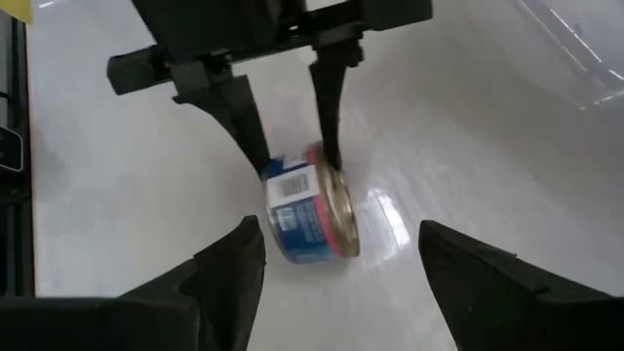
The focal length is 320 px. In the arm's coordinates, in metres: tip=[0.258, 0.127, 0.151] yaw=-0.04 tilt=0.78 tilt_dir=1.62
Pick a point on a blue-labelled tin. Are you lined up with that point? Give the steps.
Blue-labelled tin: pixel (308, 203)
Where the gripper would land, going straight down: (343, 279)
Gap right in the image ≈ -0.021 m
Gap up in the image ≈ 0.038 m
Image right, in the arm's axes = (cos(yaw), sin(yaw)) = (cos(-0.04), sin(-0.04)) = (0.999, -0.040)
Image up, in the arm's axes = (-sin(yaw), cos(yaw)) = (0.040, 0.999)
Move = gap right * image right + gap up * image up = -0.021 * (0.999, -0.040) + 0.038 * (0.040, 0.999) = (-0.019, 0.039) m
Target = tip + move = (0.258, 0.127) + (-0.019, 0.039) = (0.239, 0.166) m
Distance to move = sqrt((-0.019)^2 + 0.039^2) = 0.043 m
Lined up (within 0.02 m)? 0.043 >= 0.02, so no
